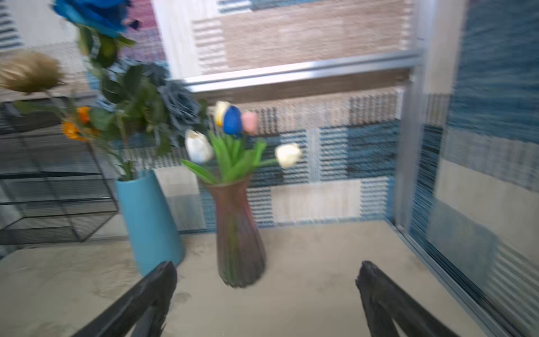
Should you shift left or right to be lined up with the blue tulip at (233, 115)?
Left
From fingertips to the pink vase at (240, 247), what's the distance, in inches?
~11.2 inches
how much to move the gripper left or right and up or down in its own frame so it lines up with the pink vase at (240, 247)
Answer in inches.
Left by 1.8 inches, down by 8.0 inches
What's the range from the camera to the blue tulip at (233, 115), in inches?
~11.6 inches
